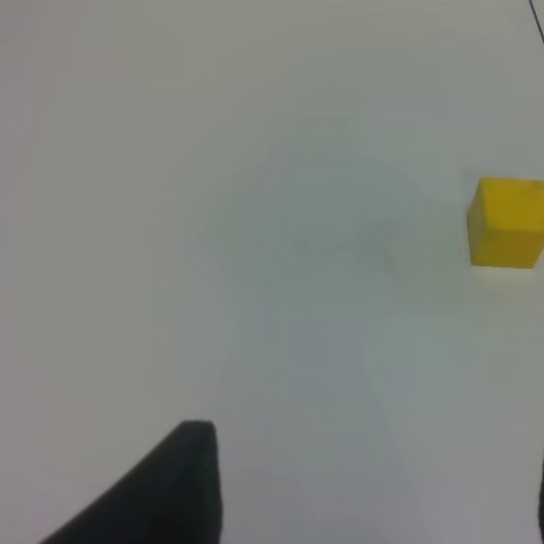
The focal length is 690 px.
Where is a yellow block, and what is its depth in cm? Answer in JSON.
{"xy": [510, 223], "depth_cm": 39.2}
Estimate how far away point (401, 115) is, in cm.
49.2
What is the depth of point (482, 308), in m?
0.40
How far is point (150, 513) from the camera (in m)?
0.09
